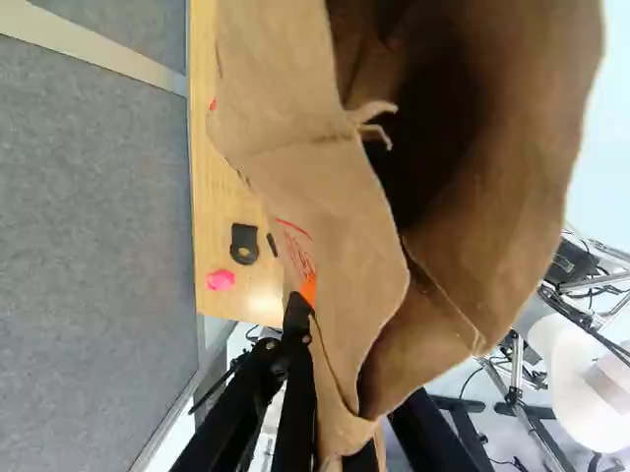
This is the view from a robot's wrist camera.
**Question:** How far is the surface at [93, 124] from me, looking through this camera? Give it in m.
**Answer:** 0.339 m

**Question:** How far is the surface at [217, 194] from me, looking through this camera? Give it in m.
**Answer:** 0.561 m

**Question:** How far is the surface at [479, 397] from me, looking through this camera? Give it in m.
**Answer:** 1.678 m

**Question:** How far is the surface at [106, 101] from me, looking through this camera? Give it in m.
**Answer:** 0.353 m

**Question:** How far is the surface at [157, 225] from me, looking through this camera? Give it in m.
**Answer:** 0.509 m

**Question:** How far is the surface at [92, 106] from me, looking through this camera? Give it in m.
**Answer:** 0.333 m

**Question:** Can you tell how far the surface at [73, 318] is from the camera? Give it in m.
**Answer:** 0.359 m

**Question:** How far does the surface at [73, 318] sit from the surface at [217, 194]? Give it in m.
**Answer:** 0.339 m

